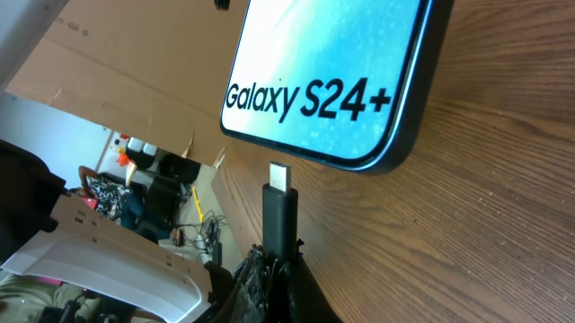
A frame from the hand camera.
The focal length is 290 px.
**Question:** Estimate the actual length of the charger. Answer in cm.
**Answer:** 2.8

**Question:** What depth would a depth sensor at the camera report for the charger, in cm?
**Answer:** 8.5

**Question:** the charger, width
Answer in cm.
**Answer:** 1.1

